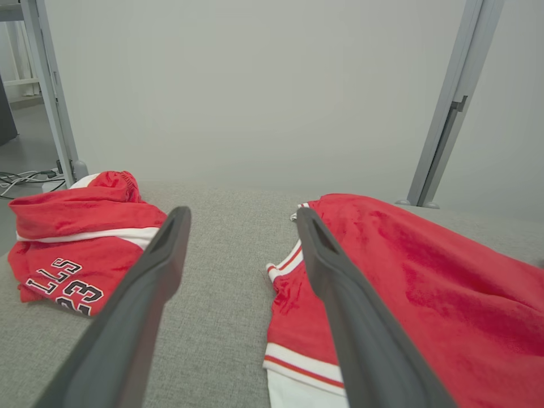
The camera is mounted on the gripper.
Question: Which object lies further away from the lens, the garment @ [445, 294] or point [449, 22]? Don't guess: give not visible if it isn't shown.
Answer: Point [449, 22].

